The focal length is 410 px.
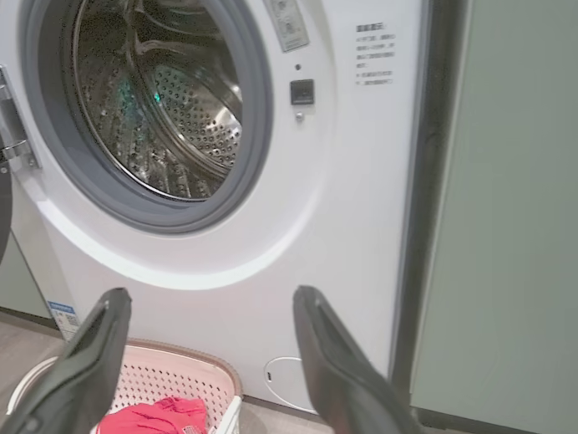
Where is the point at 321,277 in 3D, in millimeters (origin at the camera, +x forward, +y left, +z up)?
(496, -38, -72)

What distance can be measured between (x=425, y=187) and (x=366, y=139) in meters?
0.080

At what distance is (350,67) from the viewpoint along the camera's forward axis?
1.269ft

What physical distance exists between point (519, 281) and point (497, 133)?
6.14 inches

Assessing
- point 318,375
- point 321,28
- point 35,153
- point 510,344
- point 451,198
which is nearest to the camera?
point 318,375

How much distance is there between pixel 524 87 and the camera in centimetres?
37.6

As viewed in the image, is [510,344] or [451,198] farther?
[510,344]

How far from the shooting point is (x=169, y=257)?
1.908 ft

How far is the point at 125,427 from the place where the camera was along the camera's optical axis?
0.502 meters

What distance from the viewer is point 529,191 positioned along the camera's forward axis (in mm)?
411

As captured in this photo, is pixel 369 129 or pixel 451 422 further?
pixel 451 422

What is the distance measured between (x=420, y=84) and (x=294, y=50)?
11.7 centimetres

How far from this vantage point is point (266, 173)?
1.574 ft

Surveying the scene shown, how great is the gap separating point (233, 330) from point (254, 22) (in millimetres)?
393

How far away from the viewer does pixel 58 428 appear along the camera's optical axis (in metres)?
0.060

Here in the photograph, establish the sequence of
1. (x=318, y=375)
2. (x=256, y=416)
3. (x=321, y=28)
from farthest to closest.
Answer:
(x=256, y=416) > (x=321, y=28) > (x=318, y=375)

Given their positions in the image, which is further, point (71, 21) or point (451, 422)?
point (451, 422)

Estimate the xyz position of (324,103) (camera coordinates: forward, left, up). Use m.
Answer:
(0.425, -0.032, 0.108)

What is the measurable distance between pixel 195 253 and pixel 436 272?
0.301 meters

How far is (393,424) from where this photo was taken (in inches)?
2.68

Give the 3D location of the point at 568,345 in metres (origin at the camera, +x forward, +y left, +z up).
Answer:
(0.468, -0.292, -0.137)

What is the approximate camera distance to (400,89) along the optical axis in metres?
0.386

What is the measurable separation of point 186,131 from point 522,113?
518 mm
